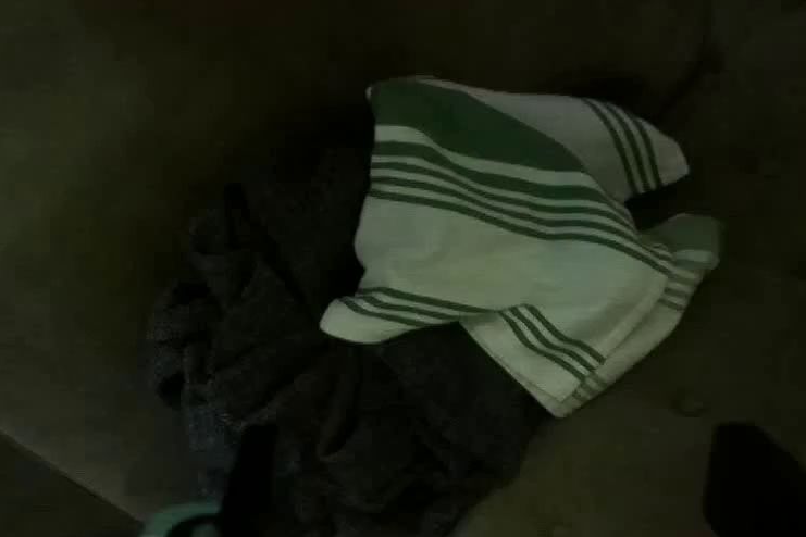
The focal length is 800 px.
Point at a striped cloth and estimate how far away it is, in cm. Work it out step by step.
Position in the image: (509, 229)
Edges: (361, 215), (698, 283)
Size in the image = sqrt((698 - 361)**2 + (283 - 215)**2) = 344 px
Physical size ~ 30.1 cm
Distance from the camera = focal length * physical size / size in the image = 800 * 30.1 / 344 = 70.0 cm
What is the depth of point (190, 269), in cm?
66.8
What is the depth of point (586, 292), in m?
0.66
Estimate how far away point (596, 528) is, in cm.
68.6
